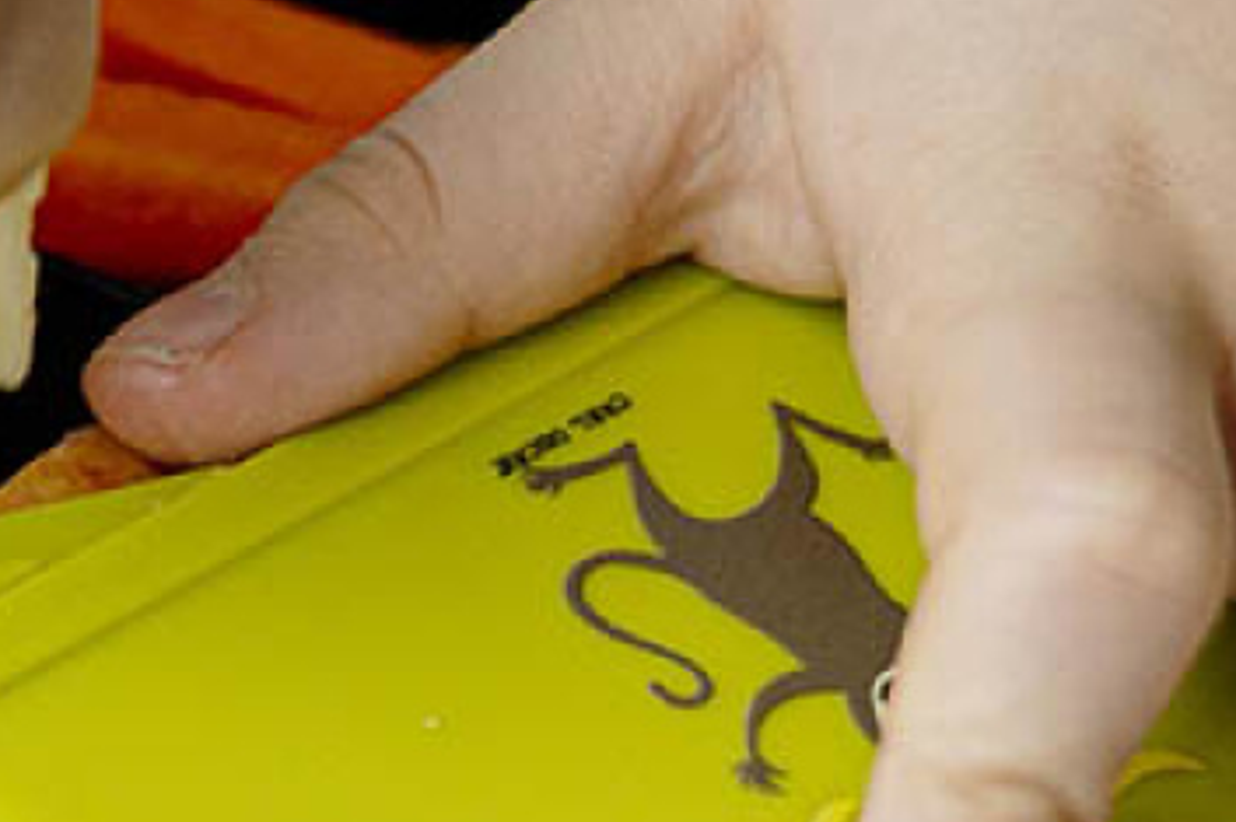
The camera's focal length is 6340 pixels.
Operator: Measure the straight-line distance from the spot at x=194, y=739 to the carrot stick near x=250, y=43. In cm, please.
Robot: Estimated: 9.2 cm.
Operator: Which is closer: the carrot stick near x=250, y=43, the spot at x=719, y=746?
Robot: It looks like the spot at x=719, y=746 is nearer.
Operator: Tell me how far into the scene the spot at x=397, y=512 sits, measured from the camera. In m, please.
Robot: Estimated at 0.475 m.
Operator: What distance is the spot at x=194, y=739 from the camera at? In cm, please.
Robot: Depth: 45.5 cm.
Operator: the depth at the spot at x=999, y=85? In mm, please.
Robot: 484 mm from the camera.
